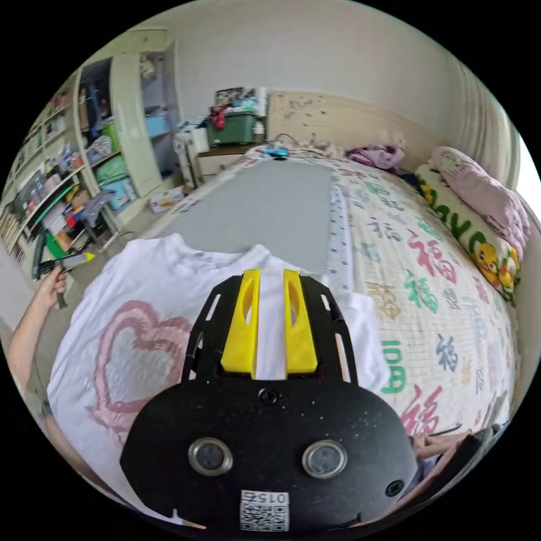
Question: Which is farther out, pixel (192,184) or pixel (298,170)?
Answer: pixel (192,184)

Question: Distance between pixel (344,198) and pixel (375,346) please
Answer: 2.4 feet

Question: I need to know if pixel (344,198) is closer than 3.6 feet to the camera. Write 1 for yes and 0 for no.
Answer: 1

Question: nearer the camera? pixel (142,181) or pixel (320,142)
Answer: pixel (320,142)

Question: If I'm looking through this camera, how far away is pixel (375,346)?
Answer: 1.0 feet

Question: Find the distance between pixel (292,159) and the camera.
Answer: 4.2 feet

